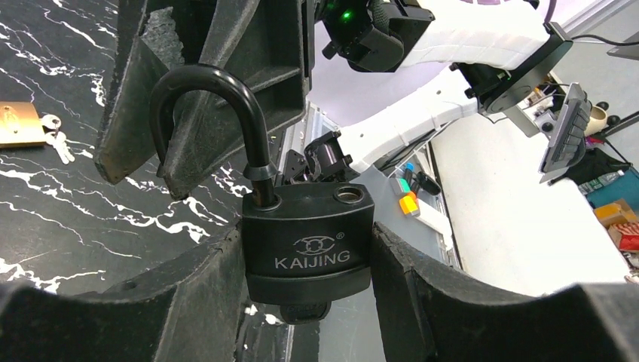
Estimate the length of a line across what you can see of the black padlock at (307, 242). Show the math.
Actual size ~ 5.0 cm
Edges: (306, 183), (310, 304)
Apparent size = sqrt((310 - 306)**2 + (304 - 183)**2) = 121 px
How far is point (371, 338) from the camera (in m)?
0.55
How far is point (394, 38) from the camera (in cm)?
24.9
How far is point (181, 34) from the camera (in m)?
0.15
